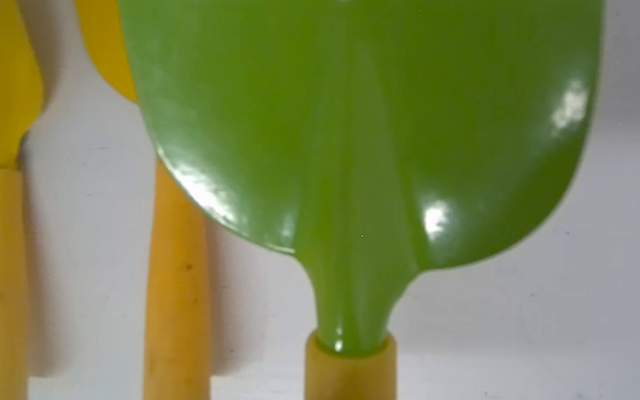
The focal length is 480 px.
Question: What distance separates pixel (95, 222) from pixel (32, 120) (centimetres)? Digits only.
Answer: 4.9

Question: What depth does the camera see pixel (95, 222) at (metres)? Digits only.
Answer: 0.218

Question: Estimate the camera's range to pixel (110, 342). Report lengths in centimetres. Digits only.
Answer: 22.2

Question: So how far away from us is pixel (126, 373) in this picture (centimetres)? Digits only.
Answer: 22.2

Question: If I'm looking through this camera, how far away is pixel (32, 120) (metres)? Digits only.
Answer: 0.214

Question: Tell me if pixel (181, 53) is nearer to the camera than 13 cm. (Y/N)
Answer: Y

